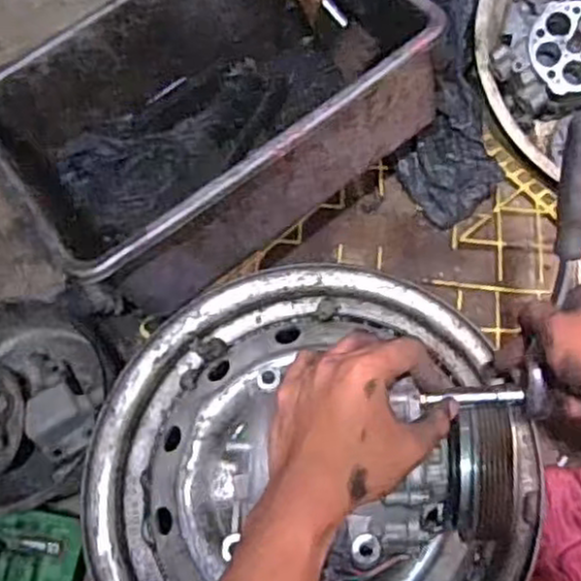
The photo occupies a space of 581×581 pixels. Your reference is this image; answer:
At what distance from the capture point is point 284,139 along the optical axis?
2.024ft

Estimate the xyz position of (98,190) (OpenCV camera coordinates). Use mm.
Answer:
(-195, -103, 816)

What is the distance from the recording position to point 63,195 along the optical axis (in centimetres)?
81.9

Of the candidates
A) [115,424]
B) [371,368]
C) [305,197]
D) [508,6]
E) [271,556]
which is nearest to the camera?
[271,556]

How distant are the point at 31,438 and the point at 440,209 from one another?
0.457 m

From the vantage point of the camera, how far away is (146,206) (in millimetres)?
806

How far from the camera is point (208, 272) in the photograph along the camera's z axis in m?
0.685

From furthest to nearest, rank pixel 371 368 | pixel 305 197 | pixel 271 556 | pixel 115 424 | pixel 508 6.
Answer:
pixel 508 6
pixel 305 197
pixel 115 424
pixel 371 368
pixel 271 556

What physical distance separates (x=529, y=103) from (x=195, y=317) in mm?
398

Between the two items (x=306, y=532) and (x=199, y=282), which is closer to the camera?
(x=306, y=532)

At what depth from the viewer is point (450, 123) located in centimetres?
75.2

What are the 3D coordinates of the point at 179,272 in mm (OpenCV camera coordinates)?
(-94, -16, 673)

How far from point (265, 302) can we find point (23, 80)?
13.49 inches

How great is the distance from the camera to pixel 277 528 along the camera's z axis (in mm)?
409

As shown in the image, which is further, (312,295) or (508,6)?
(508,6)

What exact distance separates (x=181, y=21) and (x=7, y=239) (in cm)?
29.8

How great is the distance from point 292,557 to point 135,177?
52.1 centimetres

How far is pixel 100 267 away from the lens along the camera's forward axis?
60.8cm

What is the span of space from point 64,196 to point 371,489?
0.522m

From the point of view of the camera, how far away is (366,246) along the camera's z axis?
0.801 meters

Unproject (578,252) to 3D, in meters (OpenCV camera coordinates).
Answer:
(0.180, -0.024, 0.444)

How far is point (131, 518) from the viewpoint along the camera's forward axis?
2.084 feet

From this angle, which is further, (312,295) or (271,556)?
(312,295)
